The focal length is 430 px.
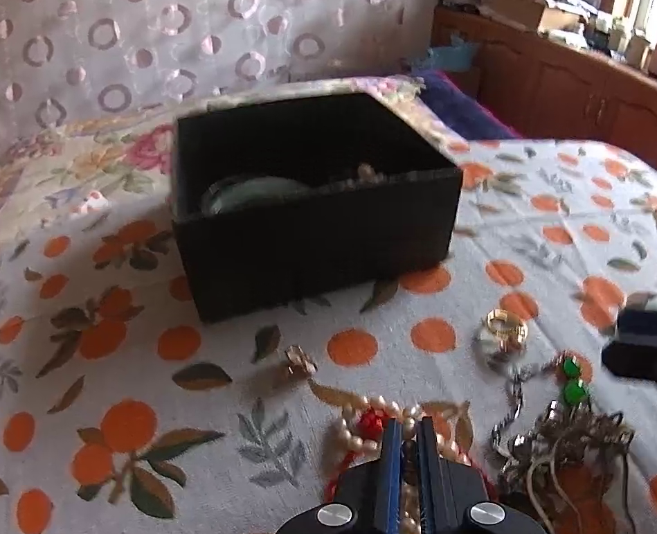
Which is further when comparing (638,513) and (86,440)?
(86,440)

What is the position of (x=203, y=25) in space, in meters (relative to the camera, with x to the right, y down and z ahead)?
(-0.614, -1.104, 1.668)

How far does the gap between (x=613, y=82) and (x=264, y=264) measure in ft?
4.851

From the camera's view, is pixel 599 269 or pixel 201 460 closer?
pixel 201 460

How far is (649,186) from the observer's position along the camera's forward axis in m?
0.313

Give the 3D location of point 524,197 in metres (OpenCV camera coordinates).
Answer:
(0.136, -0.052, 0.277)

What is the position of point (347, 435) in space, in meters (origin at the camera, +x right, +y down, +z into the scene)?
(0.006, 0.061, 0.147)

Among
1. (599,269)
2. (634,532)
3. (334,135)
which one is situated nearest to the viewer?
(634,532)

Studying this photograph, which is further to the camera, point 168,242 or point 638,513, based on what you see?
point 168,242

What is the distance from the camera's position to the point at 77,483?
132 mm

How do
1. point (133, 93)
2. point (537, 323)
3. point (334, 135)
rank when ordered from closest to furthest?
point (537, 323), point (334, 135), point (133, 93)

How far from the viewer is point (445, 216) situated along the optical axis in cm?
19.5

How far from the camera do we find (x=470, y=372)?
0.167m

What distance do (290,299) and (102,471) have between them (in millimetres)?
114

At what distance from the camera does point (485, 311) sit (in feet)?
0.636

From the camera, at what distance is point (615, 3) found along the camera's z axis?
131.1 centimetres

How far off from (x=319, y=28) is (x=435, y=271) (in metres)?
2.002

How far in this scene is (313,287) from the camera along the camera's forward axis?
20.0 cm

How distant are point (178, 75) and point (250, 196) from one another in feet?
6.206

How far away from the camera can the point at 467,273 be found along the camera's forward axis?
0.215 metres

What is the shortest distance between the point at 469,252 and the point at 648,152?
128.6 cm

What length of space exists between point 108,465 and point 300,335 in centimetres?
10.0

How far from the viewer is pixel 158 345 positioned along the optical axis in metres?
0.183
